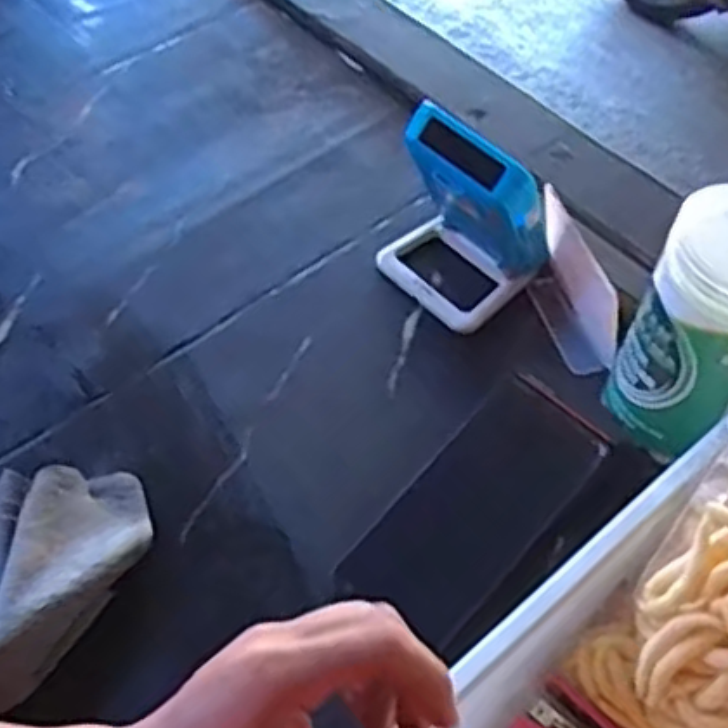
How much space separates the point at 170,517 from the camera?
615 mm

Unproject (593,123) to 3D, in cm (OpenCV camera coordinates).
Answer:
(53.5, -55.9, 230.0)

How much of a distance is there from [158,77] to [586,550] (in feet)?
1.895

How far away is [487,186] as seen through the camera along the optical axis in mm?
629

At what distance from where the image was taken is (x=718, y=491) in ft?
1.771

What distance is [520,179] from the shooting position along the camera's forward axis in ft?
2.046

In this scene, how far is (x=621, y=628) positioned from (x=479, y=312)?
265mm

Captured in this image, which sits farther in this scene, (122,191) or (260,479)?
(122,191)

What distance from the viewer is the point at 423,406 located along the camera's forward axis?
662mm

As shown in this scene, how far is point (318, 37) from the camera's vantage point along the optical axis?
2.941ft

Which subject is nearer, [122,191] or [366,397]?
[366,397]

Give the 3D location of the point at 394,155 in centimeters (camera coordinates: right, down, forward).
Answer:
(2.5, -17.4, 82.2)

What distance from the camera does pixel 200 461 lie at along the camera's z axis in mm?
637

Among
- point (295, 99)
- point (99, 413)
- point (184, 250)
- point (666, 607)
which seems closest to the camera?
point (666, 607)

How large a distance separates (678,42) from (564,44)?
11.63 inches

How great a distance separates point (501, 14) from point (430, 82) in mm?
1825

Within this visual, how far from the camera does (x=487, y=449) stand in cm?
59.7

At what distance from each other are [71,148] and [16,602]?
1.372ft

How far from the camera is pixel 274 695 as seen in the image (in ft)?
1.246

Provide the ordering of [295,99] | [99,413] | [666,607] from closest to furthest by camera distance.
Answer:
[666,607] → [99,413] → [295,99]

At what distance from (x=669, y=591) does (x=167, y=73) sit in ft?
2.029

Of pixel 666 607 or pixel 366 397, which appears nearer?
pixel 666 607

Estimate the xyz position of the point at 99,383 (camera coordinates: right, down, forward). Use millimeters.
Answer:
(-181, 14, 670)
